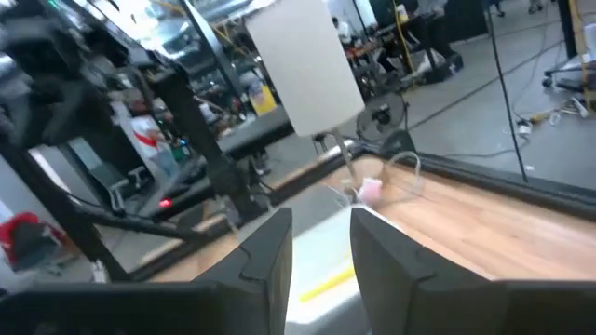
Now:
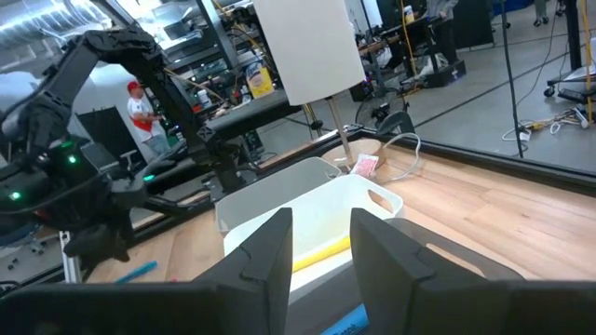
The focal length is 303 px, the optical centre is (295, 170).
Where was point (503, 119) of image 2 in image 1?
[503, 112]
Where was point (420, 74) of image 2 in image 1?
[417, 71]
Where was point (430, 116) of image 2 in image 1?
[431, 113]
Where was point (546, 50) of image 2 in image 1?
[542, 38]
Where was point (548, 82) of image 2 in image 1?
[546, 72]
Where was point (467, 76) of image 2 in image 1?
[464, 70]
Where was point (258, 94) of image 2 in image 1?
[261, 111]
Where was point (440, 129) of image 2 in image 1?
[441, 127]
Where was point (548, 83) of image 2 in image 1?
[546, 73]
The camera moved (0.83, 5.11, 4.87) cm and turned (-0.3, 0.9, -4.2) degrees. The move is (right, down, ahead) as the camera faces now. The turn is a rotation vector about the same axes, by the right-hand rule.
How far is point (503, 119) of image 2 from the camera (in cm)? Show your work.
In image 1: (503, 112)
Lens distortion: small
Corrected for the turn = (503, 112) rotated by (0.3, -0.9, 4.2) degrees = (500, 126)
Disparity in y = 126 − 119 = 7 px, too small to triangulate
Estimated depth ≈ 249.9 cm
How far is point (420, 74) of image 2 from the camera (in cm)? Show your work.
In image 1: (417, 71)
Lens distortion: small
Corrected for the turn = (417, 71) rotated by (0.3, -0.9, 4.2) degrees = (419, 79)
Disparity in y = 79 − 74 = 5 px, too small to triangulate
Estimated depth ≈ 410.4 cm
